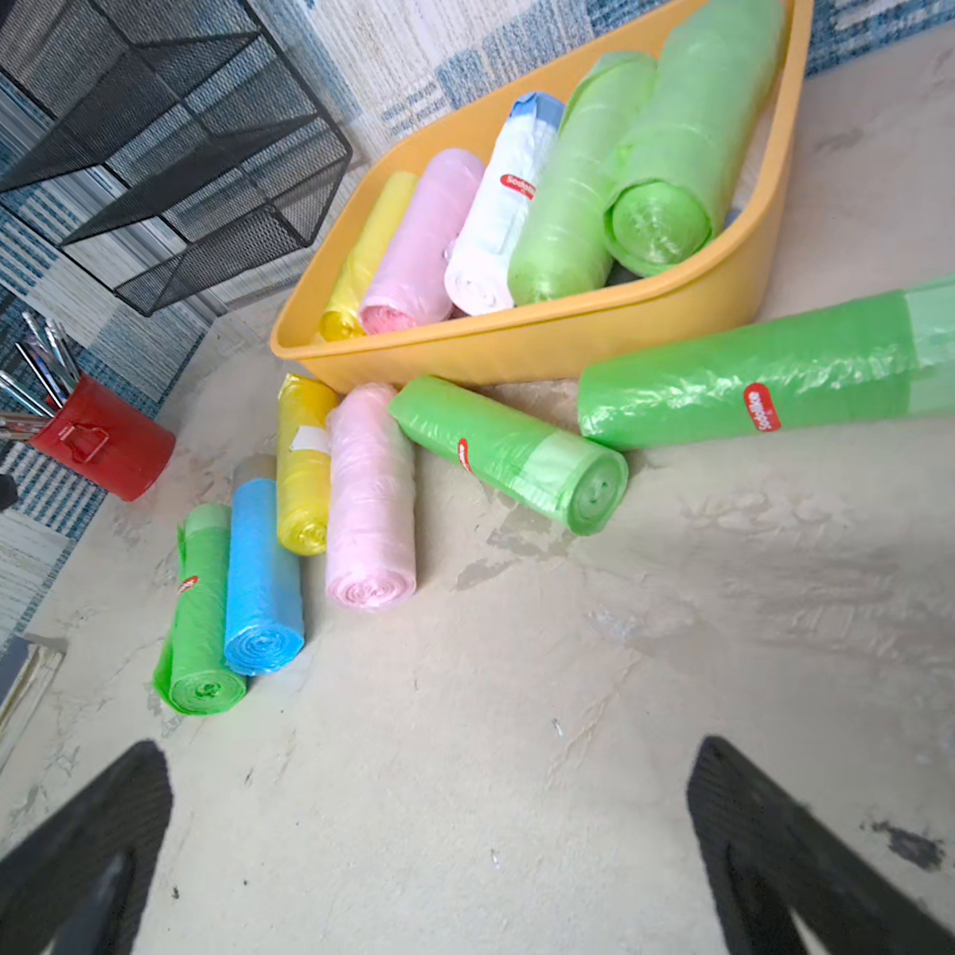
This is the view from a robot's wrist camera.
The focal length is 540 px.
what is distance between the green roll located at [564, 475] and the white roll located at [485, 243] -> 133 millimetres
